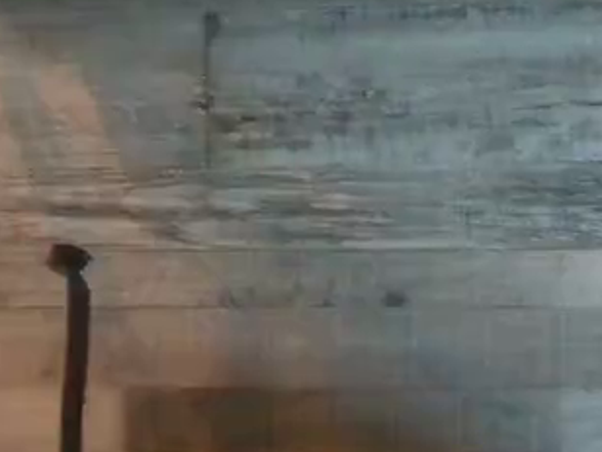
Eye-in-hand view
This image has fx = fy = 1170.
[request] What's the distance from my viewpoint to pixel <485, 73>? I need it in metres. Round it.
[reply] 0.99 meters
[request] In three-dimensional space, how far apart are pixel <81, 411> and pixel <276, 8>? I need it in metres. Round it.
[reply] 0.37 meters
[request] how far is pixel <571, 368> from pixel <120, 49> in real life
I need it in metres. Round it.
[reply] 0.46 meters
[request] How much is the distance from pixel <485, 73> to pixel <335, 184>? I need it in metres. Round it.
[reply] 0.16 meters
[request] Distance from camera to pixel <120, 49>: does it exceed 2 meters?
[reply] no
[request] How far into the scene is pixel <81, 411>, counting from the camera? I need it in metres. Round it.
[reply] 0.96 meters
